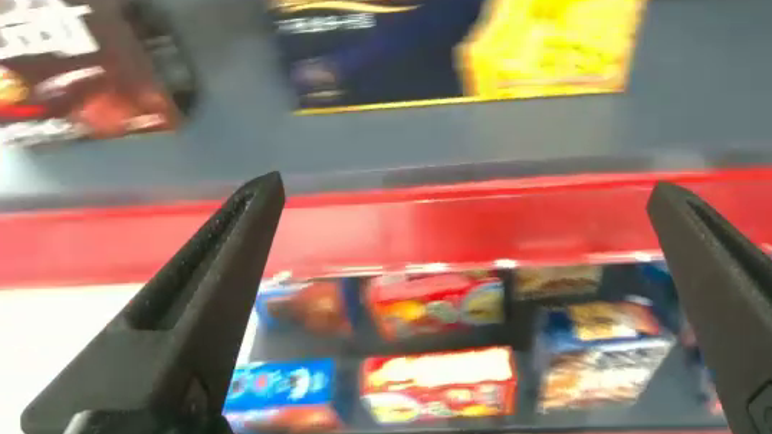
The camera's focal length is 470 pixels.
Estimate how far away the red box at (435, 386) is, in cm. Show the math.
Actual size ≈ 14.9 cm
Edge pixels: (363, 393), (516, 379)
Size in the image = sqrt((516 - 363)^2 + (393 - 379)^2) = 154 px
Distance = focal length * actual size / size in the image = 470 * 14.9 / 154 = 45.5 cm
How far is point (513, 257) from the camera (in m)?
0.219
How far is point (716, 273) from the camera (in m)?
0.095
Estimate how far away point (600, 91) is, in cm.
23.7
